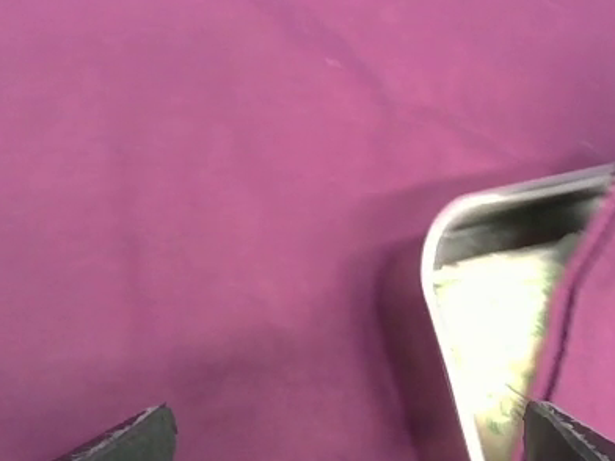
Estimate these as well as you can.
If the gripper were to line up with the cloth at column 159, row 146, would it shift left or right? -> left
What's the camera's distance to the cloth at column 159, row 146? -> 0.197 meters
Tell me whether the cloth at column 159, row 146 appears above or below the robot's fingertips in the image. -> above
